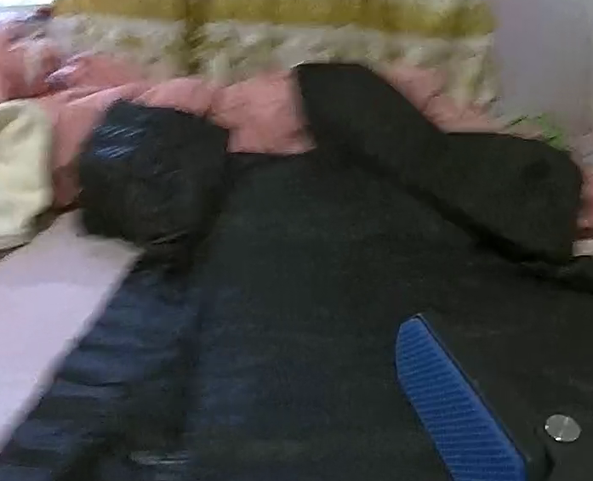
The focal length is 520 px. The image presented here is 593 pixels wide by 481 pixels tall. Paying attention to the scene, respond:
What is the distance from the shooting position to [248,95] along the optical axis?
0.819 meters

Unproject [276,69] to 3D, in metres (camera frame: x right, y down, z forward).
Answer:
(-0.040, -0.417, 1.236)

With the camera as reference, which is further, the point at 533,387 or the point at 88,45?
the point at 88,45

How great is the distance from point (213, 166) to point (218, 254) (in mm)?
138

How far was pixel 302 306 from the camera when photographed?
438mm

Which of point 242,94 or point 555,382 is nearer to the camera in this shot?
point 555,382

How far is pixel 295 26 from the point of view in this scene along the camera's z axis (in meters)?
1.190

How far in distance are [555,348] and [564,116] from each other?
1.327m

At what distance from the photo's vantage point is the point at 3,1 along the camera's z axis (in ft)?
4.551

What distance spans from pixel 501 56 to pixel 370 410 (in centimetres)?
136.0

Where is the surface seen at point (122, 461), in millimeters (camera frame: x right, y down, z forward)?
(-79, 112, 232)

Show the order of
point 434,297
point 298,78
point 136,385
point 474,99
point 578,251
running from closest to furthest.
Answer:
1. point 136,385
2. point 434,297
3. point 578,251
4. point 298,78
5. point 474,99

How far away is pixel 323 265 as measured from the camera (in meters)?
0.513

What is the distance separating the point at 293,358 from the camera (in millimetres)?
351

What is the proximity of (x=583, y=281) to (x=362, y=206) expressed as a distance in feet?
0.896

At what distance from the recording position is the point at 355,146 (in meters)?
0.675

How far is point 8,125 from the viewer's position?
0.584 metres

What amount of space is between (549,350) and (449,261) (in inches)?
7.41

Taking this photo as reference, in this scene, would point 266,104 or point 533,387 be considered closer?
point 533,387

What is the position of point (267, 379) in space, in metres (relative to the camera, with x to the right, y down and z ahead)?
(-0.015, 0.088, 0.322)

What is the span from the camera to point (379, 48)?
1.300 m

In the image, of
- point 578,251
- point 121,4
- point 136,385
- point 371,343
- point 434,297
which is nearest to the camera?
point 136,385

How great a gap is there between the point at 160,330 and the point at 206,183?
24.6 centimetres
